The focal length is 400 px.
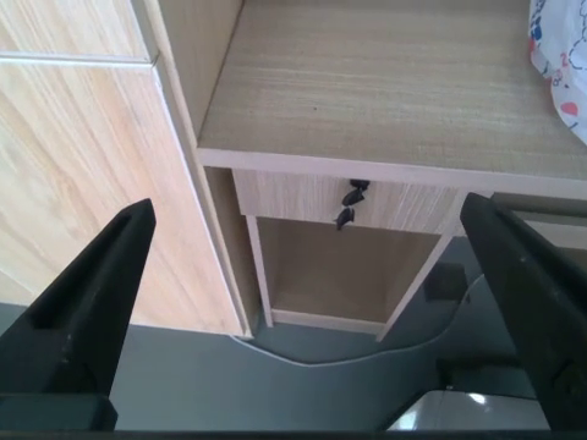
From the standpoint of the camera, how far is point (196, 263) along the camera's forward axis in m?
0.630

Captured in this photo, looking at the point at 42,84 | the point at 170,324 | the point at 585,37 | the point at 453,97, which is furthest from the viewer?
the point at 170,324

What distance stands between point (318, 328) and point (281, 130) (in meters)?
0.721

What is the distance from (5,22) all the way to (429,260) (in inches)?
23.52

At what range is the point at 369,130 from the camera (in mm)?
430

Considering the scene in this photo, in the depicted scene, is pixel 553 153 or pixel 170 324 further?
pixel 170 324

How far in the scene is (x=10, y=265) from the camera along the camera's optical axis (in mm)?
704

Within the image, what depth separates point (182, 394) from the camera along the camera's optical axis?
947 mm

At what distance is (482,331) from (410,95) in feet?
2.630

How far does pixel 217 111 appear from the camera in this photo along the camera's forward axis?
0.444m

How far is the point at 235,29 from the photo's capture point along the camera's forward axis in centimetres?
52.4

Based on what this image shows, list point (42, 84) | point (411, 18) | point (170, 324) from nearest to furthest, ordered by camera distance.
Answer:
point (42, 84)
point (411, 18)
point (170, 324)

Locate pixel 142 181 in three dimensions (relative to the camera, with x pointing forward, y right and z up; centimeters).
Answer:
(45.2, -17.4, 4.4)

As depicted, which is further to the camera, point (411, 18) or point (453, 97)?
point (411, 18)

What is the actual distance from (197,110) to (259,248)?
0.305 metres

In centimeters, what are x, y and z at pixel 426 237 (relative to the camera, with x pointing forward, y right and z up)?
(65.4, 21.2, -2.9)

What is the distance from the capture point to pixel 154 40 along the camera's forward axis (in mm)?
315

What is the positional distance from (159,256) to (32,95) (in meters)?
0.318

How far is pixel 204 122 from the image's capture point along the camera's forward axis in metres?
0.436

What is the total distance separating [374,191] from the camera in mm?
466

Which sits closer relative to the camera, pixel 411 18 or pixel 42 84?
pixel 42 84

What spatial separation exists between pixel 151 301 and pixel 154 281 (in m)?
0.113

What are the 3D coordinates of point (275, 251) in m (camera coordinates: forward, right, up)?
(0.898, -0.041, -0.072)
